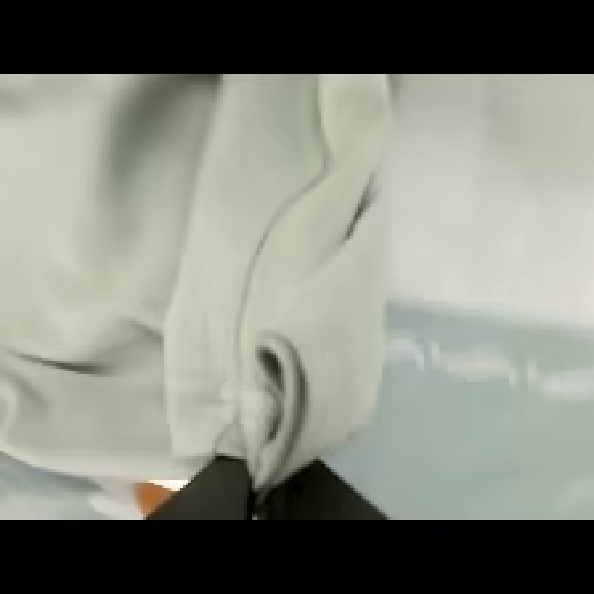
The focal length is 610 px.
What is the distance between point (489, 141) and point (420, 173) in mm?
25

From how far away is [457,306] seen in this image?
0.796 feet

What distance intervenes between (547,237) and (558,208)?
1.1 centimetres

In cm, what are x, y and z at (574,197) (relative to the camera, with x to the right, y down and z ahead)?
(10.9, -4.6, 21.0)

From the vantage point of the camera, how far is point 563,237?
0.216 meters

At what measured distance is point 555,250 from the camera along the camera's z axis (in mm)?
219

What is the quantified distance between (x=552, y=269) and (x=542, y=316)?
1.9cm

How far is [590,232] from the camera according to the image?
0.694 ft

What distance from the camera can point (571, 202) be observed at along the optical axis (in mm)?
211

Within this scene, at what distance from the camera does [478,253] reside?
231mm

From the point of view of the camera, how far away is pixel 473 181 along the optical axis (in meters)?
0.219

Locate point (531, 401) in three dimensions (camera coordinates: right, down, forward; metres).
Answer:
(0.109, 0.028, 0.242)

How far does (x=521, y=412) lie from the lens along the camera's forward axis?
0.245 metres

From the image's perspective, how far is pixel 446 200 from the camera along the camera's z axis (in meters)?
0.226

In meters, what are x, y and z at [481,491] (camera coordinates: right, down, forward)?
(0.097, 0.070, 0.264)

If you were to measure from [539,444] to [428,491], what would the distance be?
2.16 inches

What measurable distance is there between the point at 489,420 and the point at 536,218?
0.085 meters
